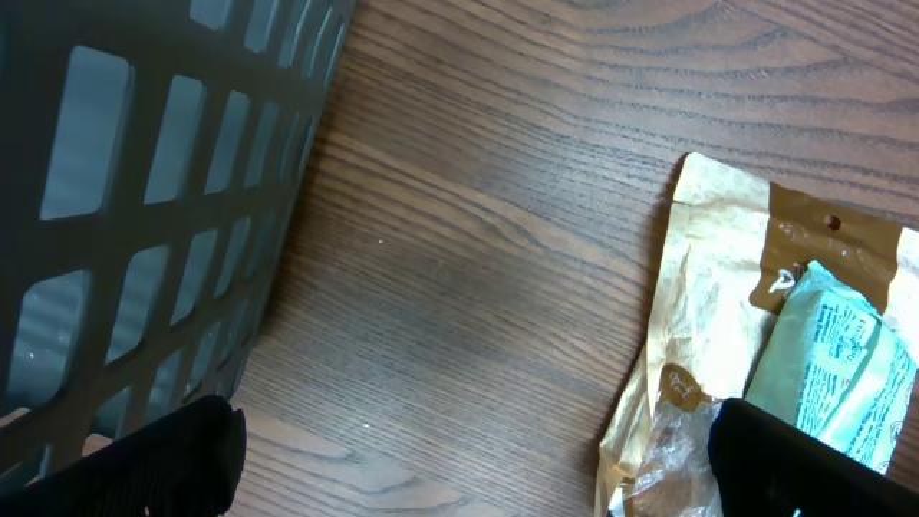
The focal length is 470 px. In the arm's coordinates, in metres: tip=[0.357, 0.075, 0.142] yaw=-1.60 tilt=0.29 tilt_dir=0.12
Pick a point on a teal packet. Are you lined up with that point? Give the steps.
Teal packet: pixel (834, 375)
Spot straight below the gripper: (472, 278)
Offset right in the image ≈ 0.152 m
Offset up in the image ≈ -0.028 m
Image right, in the arm's axes = (cos(yaw), sin(yaw)) = (cos(-1.60), sin(-1.60)) = (-0.029, -1.000)
Image up, in the arm's axes = (-sin(yaw), cos(yaw)) = (1.000, -0.029)
Move = offset right · image right + offset up · image up = 0.152 · (-0.029, -1.000) + (-0.028) · (1.000, -0.029) = (-0.032, -0.151) m
New position = tip + move = (0.357, 0.075) + (-0.032, -0.151) = (0.325, -0.076) m
Distance to move = √((-0.032)² + (-0.151)²) = 0.154 m
Lined up (within 0.02 m)? 0.154 ≥ 0.02, so no
